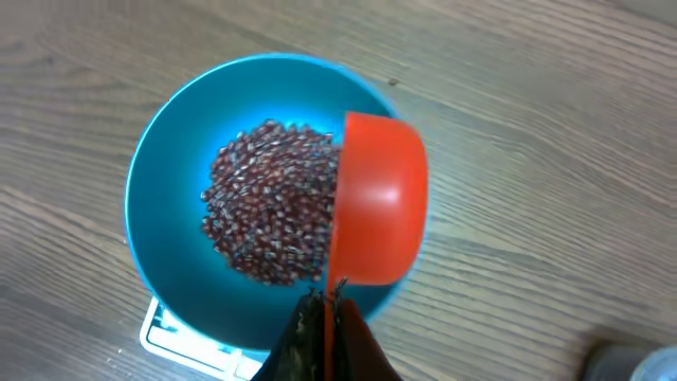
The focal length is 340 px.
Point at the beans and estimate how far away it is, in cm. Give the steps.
Position in the image: (270, 216)
Edges: (257, 281), (277, 121)
Span in the image = √((277 - 257)² + (281 - 121)²) = 161 px
Real span ≈ 11.5 cm
Depth = focal length × real span / span in the image = 340 × 11.5 / 161 = 24.3 cm
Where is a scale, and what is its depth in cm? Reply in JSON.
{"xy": [175, 333], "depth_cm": 26.3}
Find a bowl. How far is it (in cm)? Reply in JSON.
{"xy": [160, 213], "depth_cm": 21.0}
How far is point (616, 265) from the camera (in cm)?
29.6
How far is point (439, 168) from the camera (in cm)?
29.9
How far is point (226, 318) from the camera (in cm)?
20.4
